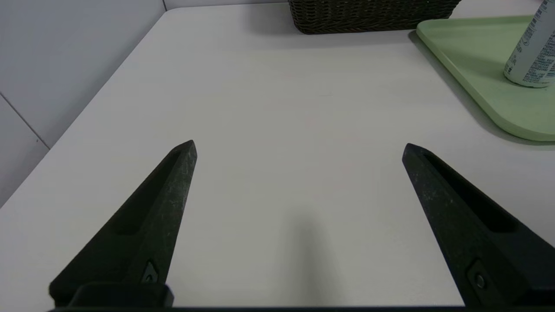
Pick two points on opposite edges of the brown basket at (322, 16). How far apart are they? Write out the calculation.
Real size ≈ 23.6 cm
Edge pixels: (292, 16), (448, 16)
Apparent size = 448 − 292 = 156 px
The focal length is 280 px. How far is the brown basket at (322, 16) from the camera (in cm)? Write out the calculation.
Distance from the camera = focal length × real size ÷ apparent size = 280 × 23.6 ÷ 156 = 42.4 cm
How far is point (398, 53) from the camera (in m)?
0.375
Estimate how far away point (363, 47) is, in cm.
39.1
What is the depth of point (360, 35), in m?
0.420
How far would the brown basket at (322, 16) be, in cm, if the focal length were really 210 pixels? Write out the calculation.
Distance from the camera = focal length × real size ÷ apparent size = 210 × 23.6 ÷ 156 = 31.8 cm
